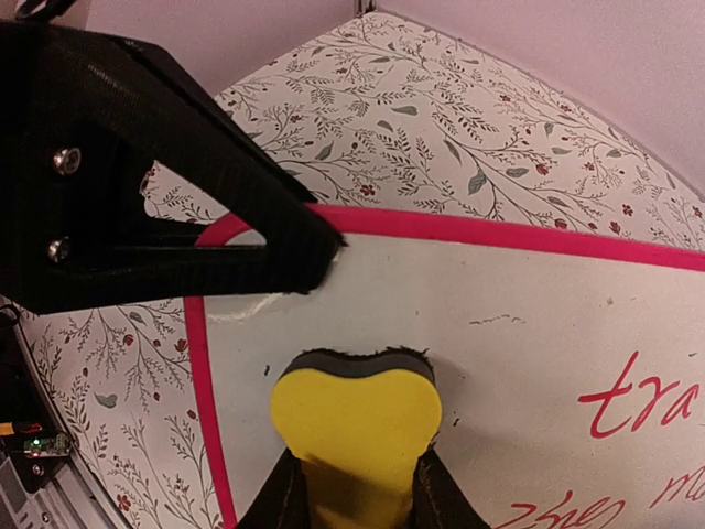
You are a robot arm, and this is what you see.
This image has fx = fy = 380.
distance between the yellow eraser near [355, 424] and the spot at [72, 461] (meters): 0.328
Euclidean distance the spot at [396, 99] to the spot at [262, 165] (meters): 0.393
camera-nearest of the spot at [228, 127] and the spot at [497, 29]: spot at [228, 127]
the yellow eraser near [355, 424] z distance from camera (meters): 0.078
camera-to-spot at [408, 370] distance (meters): 0.077
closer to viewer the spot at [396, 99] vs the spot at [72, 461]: spot at [72, 461]
